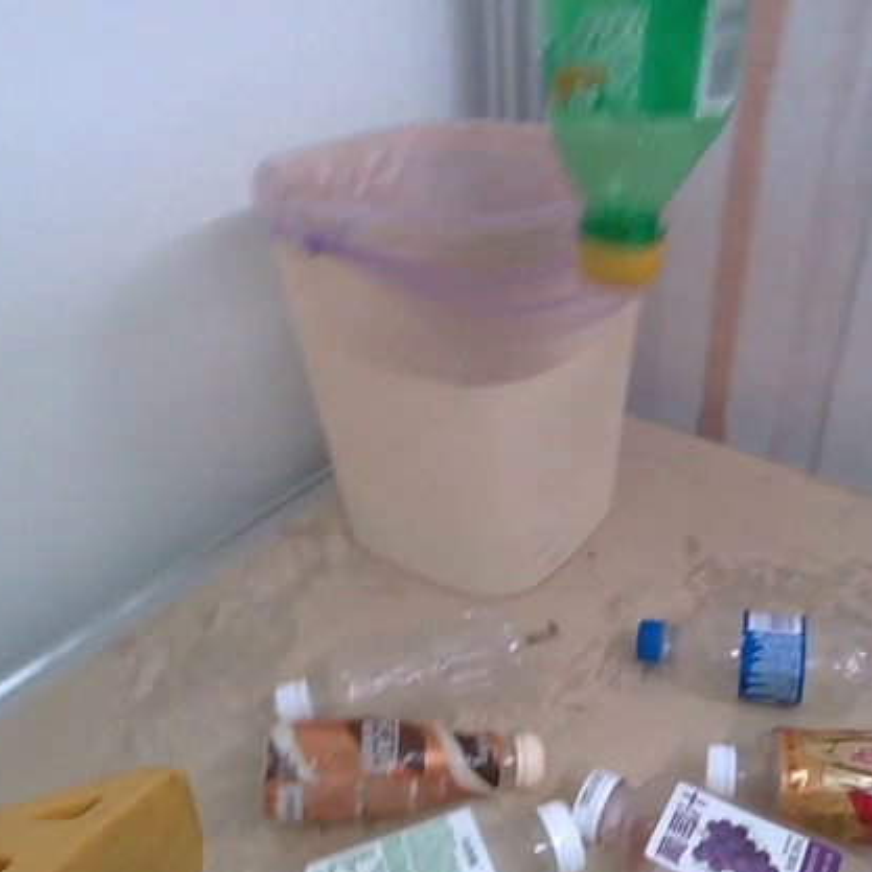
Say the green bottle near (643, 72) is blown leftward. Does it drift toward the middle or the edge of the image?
the middle
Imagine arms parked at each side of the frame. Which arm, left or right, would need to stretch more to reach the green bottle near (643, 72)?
left
